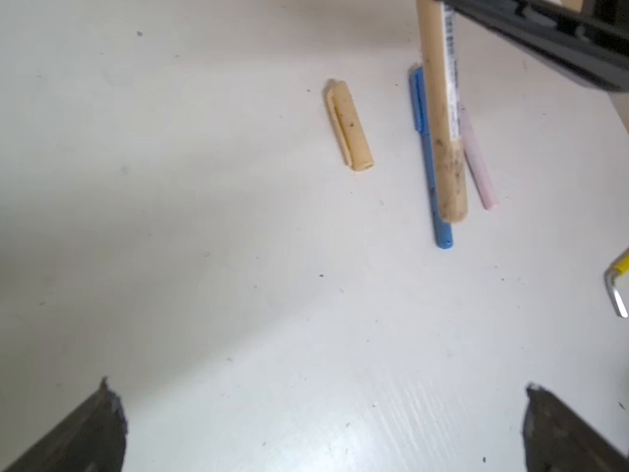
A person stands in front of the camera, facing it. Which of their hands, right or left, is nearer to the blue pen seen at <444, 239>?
left
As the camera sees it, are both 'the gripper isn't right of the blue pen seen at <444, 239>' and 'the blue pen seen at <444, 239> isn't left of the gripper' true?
yes
